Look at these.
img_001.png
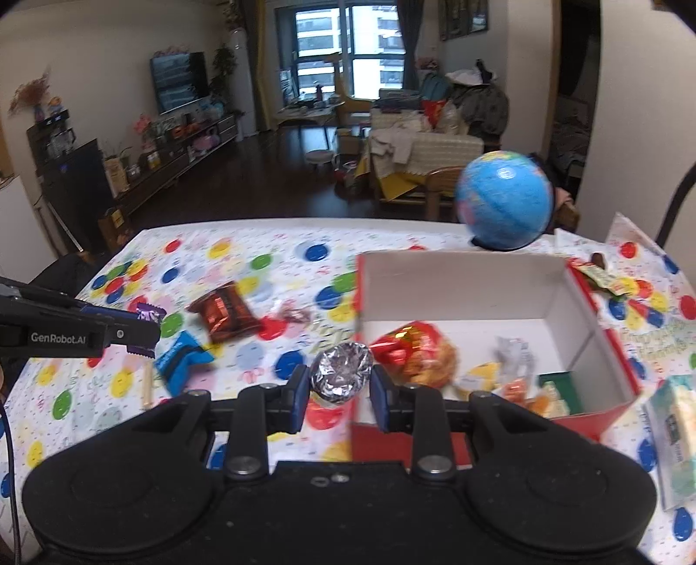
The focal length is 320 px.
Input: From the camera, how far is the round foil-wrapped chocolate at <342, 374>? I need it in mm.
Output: Approx. 141 mm.
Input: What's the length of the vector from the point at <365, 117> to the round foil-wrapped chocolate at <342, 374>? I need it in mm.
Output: Approx. 4748 mm.
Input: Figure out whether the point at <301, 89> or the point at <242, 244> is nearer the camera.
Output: The point at <242, 244>.
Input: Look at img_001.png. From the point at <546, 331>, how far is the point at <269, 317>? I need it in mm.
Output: Approx. 404 mm.
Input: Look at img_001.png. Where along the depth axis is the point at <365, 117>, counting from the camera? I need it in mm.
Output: Approx. 4112 mm.
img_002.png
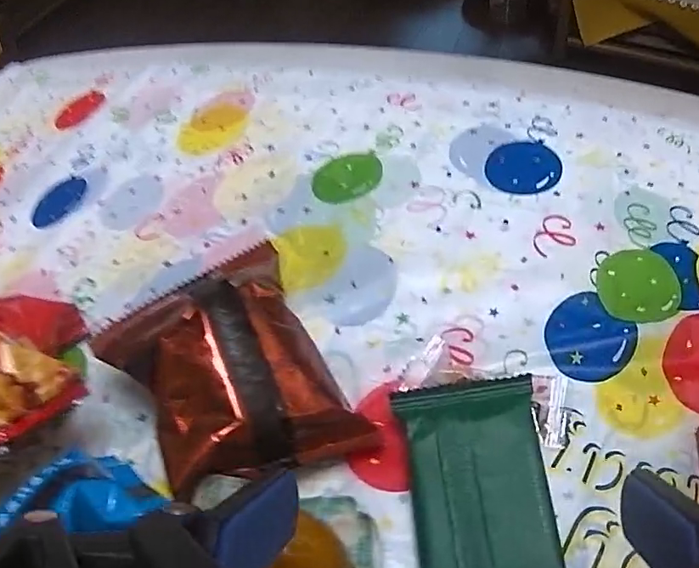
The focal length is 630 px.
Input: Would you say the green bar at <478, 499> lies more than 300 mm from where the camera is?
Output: No.
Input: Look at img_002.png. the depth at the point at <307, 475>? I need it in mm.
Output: Approx. 233 mm.
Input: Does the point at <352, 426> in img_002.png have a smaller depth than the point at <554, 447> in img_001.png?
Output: No.
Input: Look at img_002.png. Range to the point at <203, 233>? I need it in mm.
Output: Approx. 331 mm.
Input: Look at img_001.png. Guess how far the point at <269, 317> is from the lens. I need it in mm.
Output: Approx. 457 mm.
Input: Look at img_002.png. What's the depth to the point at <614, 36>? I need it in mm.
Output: Approx. 1701 mm.
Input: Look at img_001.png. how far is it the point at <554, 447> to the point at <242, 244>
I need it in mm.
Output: Approx. 619 mm.
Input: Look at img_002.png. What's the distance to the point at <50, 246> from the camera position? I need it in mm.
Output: Approx. 339 mm.
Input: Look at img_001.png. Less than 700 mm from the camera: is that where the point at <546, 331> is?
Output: Yes.
